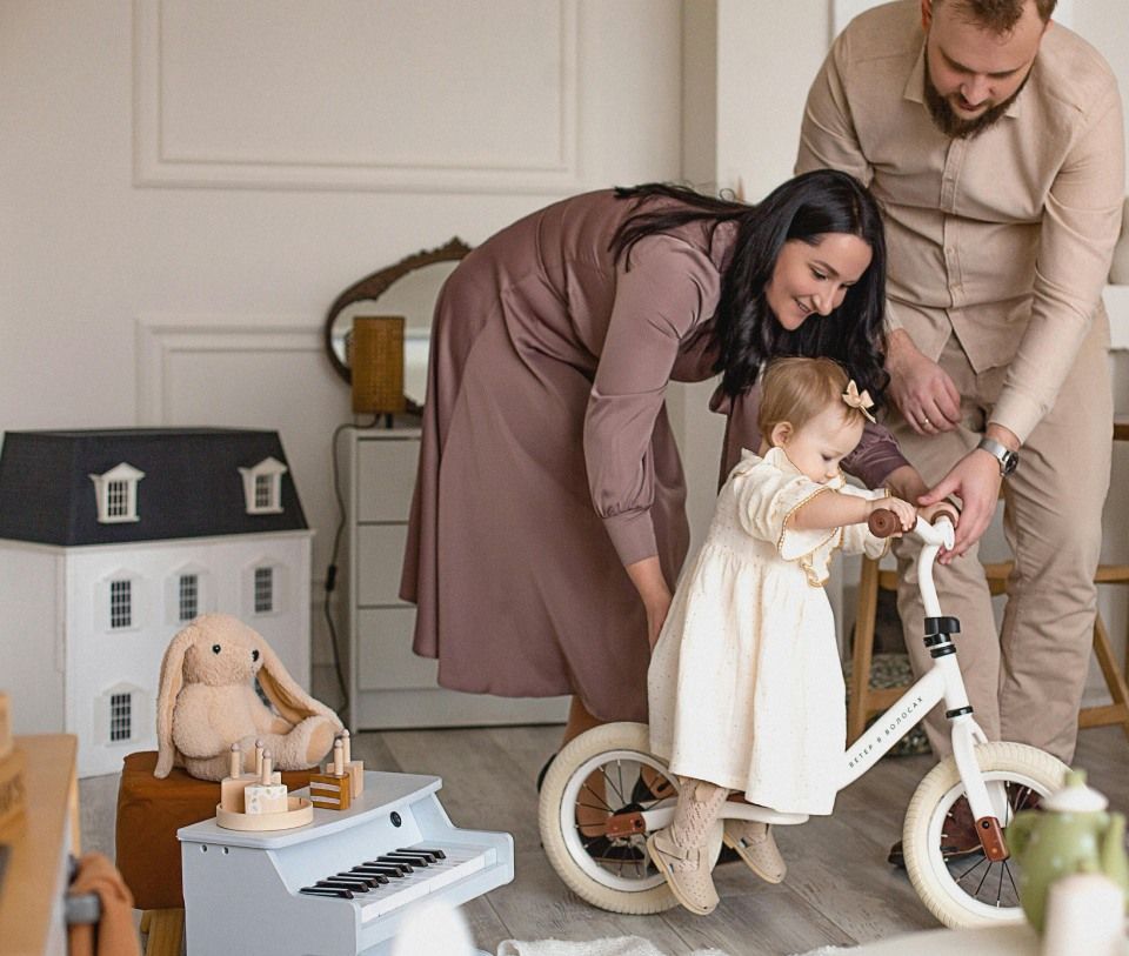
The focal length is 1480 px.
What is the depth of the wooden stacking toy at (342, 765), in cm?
187.9
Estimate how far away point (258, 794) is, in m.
1.747
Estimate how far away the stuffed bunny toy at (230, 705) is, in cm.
202.0
